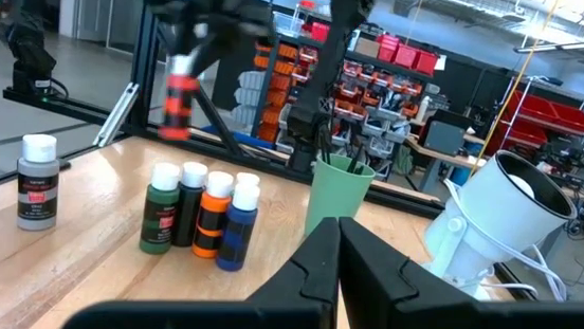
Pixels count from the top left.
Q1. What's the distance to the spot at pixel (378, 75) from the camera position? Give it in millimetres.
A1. 2164 millimetres

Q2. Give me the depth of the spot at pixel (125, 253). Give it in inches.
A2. 14.8 inches

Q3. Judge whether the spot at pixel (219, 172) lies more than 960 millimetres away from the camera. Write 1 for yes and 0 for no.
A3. 0

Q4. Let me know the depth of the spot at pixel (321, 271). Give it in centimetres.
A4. 6.8 centimetres

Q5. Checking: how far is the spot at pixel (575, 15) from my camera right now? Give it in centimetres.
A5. 379.3 centimetres

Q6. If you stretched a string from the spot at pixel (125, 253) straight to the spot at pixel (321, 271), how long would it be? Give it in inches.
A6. 14.4 inches

